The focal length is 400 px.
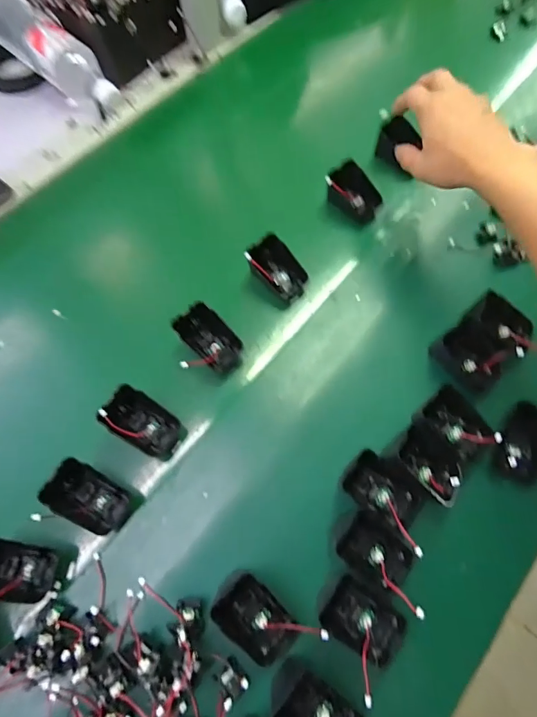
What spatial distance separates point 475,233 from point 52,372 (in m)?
0.68

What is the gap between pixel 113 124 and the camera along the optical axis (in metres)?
0.60

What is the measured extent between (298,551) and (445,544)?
15.2 centimetres

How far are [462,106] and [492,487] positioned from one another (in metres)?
0.34

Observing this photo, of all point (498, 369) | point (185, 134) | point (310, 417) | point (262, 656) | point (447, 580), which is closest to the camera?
point (262, 656)

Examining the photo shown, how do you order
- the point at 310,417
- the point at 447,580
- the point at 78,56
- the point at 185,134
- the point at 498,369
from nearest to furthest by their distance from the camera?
the point at 447,580
the point at 498,369
the point at 310,417
the point at 78,56
the point at 185,134

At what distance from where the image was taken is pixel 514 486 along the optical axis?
351 millimetres

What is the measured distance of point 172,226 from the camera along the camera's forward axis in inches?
29.98

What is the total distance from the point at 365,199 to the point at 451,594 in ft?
1.41

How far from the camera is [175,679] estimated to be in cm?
29.1

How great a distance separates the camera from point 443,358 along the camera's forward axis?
0.40 meters

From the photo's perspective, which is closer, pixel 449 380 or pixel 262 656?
pixel 262 656

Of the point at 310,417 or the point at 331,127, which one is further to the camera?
the point at 331,127

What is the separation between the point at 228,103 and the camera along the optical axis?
736mm

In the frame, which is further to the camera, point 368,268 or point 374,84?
point 374,84

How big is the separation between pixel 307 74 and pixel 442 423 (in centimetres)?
74.5

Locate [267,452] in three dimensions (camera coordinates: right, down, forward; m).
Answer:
(-0.001, 0.105, 0.439)

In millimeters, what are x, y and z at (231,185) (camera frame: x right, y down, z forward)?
(-73, -345, 810)

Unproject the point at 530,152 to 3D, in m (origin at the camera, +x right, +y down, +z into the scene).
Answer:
(0.213, -0.167, 0.323)

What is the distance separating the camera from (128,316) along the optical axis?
0.75 metres

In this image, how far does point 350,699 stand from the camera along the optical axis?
11.56 inches

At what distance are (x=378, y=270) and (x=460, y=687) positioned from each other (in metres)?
0.42

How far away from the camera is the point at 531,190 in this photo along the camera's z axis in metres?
0.31
